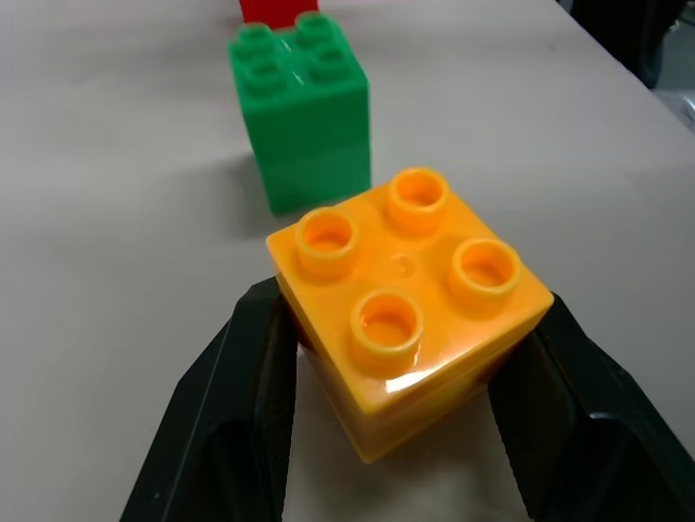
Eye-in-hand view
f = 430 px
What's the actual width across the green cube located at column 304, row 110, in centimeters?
2.9 centimeters.

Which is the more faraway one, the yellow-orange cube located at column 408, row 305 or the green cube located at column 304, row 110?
The green cube.

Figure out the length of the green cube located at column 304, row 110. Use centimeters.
4.5 centimeters.

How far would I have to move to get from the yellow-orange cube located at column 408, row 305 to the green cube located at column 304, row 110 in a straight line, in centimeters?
5.8 centimeters.

